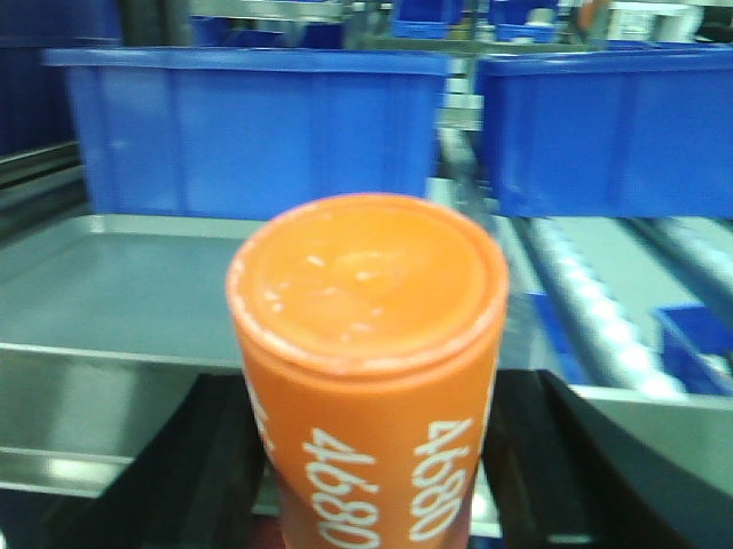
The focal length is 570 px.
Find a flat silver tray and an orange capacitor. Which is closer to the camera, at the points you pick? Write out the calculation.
Flat silver tray: at (126, 286), depth: about 42.1 cm
Orange capacitor: at (367, 286), depth: about 8.7 cm
Compare the depths: 8.7 < 42.1
Answer: orange capacitor
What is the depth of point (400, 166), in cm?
50.2
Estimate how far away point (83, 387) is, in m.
0.304
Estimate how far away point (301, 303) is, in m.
0.083
